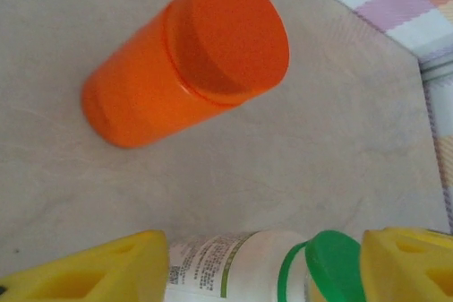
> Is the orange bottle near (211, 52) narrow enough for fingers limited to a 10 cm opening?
Yes.
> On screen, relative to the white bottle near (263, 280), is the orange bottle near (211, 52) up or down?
Up.
